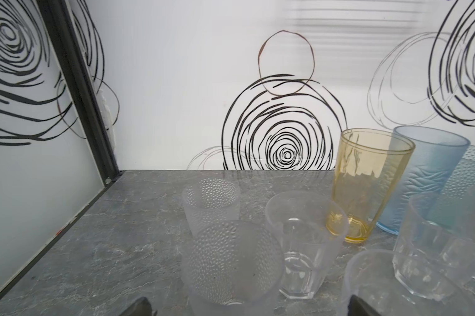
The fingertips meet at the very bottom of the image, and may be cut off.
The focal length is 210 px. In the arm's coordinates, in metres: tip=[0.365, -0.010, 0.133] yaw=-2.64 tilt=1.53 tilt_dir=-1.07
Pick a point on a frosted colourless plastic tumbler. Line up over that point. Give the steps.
Frosted colourless plastic tumbler: at (218, 211)
Where the gripper would land: below the picture
Gap right in the picture ≈ -0.034 m
Gap up in the picture ≈ 0.142 m
Picture right, in the arm's axes = (cos(yaw), sin(yaw)) = (cos(-2.64), sin(-2.64)) = (-0.877, -0.481)
Picture up, in the arm's axes = (-sin(yaw), cos(yaw)) = (0.481, -0.877)
Move = gap right × picture right + gap up × picture up = -0.034 × (-0.877, -0.481) + 0.142 × (0.481, -0.877) = (0.098, -0.108) m
Target = tip + move = (0.365, -0.010) + (0.098, -0.108) = (0.463, -0.118) m
Length of the move = √(0.098² + (-0.108)²) = 0.146 m
Lined up before the move (within 0.02 m)? 0.146 ≥ 0.02, so no
